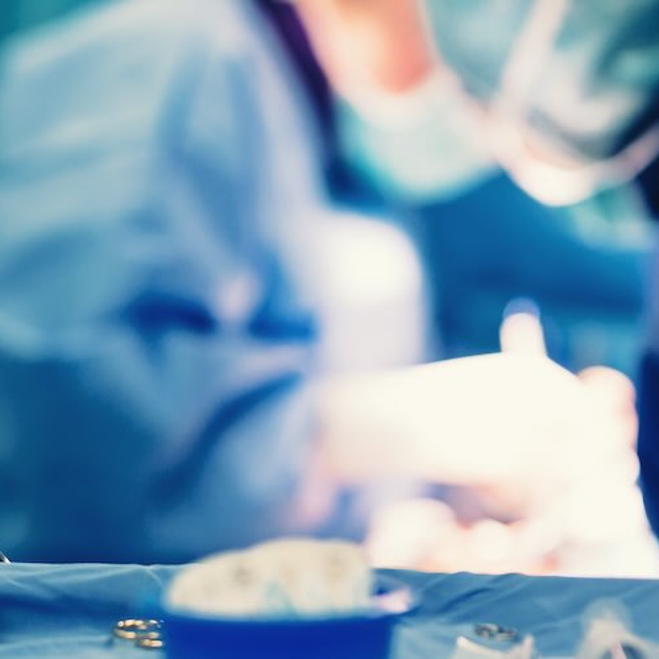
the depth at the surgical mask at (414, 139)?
2.30m.
